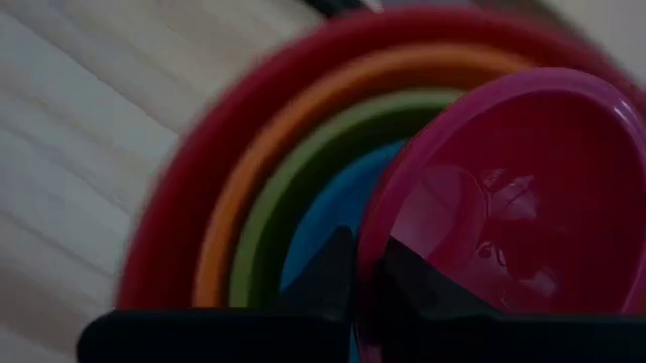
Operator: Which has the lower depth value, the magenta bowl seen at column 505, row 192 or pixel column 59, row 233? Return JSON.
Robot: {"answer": "magenta bowl seen at column 505, row 192"}
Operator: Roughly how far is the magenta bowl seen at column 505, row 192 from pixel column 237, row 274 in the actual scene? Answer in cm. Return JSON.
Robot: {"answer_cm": 10.9}
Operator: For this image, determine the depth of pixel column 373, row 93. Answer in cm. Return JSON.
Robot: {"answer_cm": 15.4}
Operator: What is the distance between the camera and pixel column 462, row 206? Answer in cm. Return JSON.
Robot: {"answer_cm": 12.6}
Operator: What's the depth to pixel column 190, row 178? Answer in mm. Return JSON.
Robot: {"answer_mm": 130}
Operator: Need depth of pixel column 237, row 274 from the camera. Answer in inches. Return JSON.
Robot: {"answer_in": 5.0}
